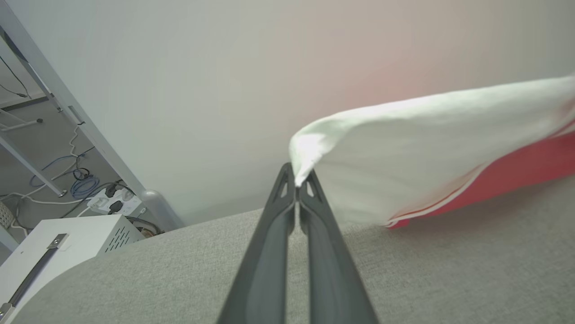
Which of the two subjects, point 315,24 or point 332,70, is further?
point 332,70

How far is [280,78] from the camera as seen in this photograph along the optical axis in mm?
361

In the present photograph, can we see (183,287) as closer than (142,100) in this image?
Yes

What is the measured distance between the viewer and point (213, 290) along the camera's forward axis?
183 millimetres

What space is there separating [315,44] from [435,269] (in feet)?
1.052

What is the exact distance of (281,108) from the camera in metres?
0.395

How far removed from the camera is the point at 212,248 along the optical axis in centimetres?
22.3

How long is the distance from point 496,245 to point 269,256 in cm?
22.2

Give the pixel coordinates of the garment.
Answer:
[404,152]

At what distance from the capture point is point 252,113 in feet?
1.286

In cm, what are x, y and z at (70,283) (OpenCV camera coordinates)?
(-23.5, 14.0, 22.3)

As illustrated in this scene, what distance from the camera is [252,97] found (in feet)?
1.227

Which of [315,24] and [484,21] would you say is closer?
[315,24]

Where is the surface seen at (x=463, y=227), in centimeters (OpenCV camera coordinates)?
(16.3, 6.7, 19.6)

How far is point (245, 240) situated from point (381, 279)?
0.437 ft

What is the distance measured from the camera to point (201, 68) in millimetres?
333

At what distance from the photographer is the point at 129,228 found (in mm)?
569

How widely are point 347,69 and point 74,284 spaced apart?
0.461 meters
